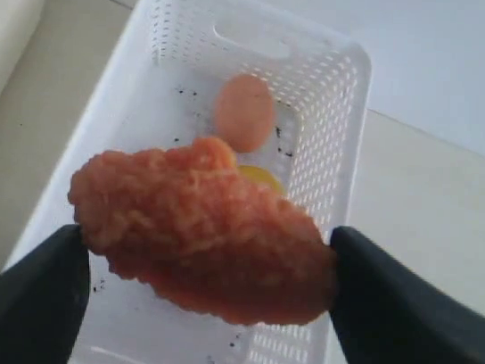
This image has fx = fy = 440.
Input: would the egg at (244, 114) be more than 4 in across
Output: No.
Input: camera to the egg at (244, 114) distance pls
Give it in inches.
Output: 11.7 in.
